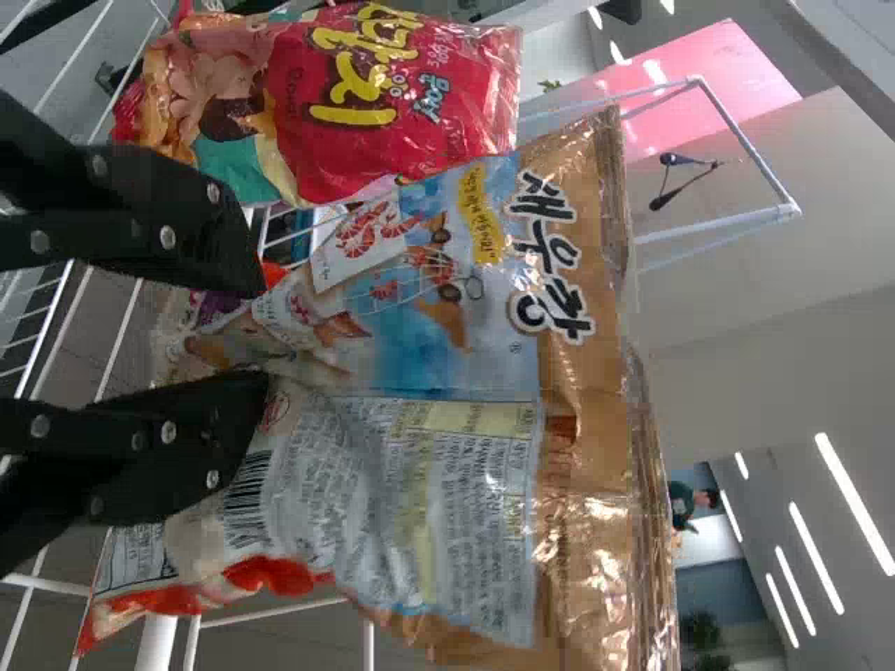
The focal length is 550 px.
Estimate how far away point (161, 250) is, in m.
0.126
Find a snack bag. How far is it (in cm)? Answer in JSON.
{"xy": [315, 105], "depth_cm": 26.9}
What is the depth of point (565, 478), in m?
0.132
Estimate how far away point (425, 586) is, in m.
0.124
